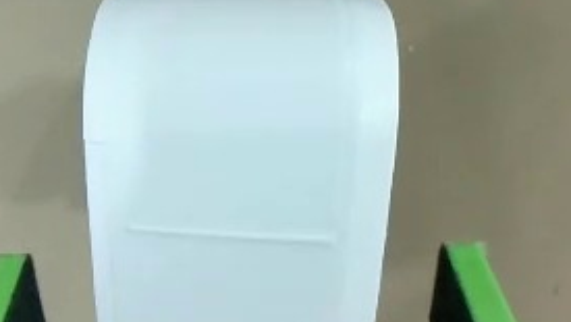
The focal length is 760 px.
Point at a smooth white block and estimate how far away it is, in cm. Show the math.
Position in the image: (241, 75)
Endpoints: (92, 236), (383, 236)
Size in the image = 383 - 92 = 291 px
Physical size: about 4.5 cm
Depth = focal length * physical size / size in the image = 760 * 4.5 / 291 = 11.8 cm
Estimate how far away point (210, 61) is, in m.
0.111
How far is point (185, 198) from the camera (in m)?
0.112
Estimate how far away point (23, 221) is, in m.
0.196
